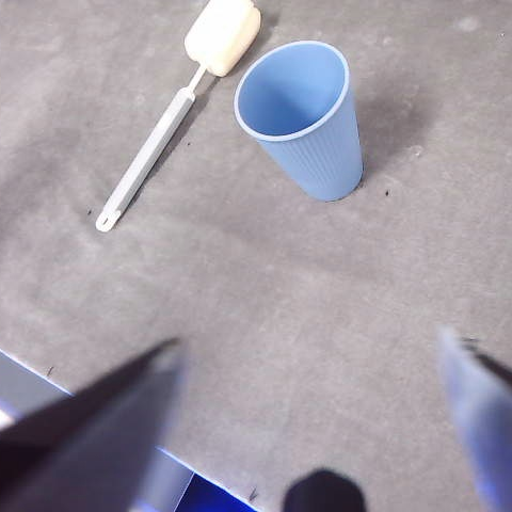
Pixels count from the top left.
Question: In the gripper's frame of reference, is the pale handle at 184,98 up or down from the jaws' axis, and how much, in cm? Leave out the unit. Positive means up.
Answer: 4.2

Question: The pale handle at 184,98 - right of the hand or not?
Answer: No.

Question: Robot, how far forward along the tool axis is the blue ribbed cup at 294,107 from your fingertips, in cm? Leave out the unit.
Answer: 28.7

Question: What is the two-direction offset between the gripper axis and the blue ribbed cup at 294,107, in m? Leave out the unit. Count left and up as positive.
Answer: (0.017, 0.043)

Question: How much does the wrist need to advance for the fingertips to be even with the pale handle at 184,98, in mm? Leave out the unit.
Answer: 405

